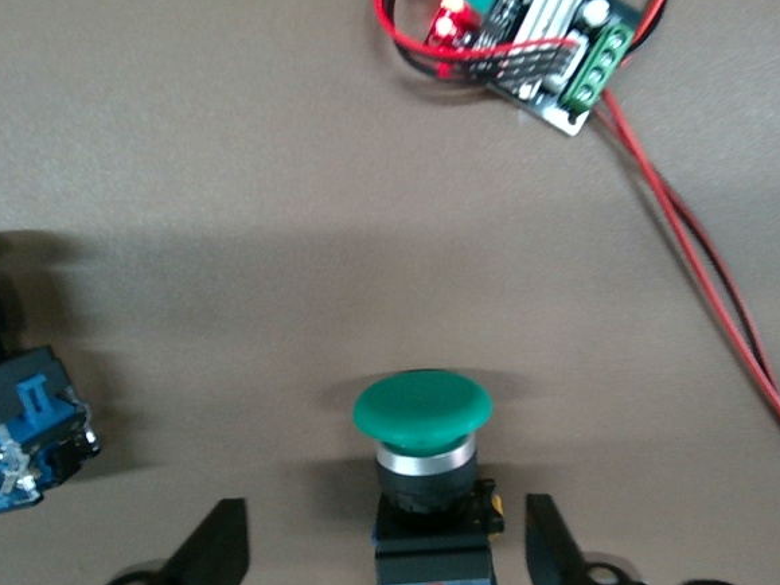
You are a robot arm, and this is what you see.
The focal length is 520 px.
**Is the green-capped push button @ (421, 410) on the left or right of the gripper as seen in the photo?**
right

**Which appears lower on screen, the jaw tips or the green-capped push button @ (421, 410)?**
the jaw tips

